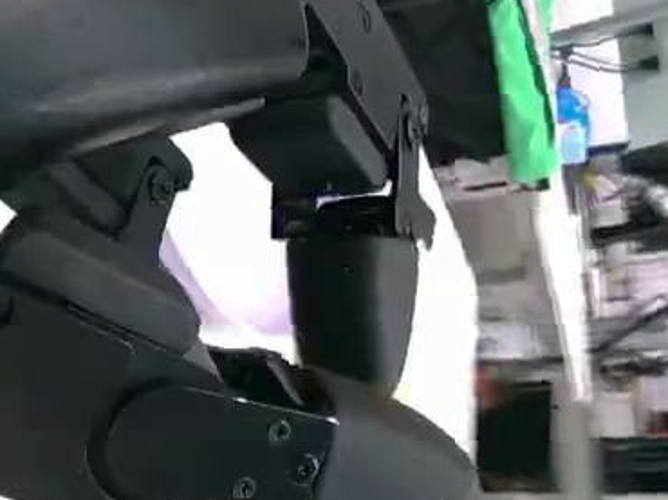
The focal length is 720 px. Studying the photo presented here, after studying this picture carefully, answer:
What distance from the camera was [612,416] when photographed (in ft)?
14.85

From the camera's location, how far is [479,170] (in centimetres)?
110.4

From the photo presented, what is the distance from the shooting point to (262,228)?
0.40 m

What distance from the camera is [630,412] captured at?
4.48 meters

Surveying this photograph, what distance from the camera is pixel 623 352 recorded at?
2.50 m

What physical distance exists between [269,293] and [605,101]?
149.7 centimetres

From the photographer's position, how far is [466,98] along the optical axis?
101.4 centimetres

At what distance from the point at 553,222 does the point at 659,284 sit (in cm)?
189.2

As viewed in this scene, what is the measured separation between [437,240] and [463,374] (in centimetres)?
15.4

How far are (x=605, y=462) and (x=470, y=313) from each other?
4172mm

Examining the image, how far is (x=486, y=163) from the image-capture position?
3.580 ft

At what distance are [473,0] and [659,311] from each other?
5.870 ft

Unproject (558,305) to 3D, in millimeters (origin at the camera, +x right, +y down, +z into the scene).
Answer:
(468, 118, 1489)

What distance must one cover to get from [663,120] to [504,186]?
48.8 centimetres

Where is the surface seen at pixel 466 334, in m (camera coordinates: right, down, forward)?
(0.155, 0.100, 0.835)

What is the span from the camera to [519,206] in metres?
1.36

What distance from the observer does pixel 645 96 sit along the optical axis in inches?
56.85

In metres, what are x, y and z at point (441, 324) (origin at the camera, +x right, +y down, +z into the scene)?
(0.111, 0.077, 0.738)
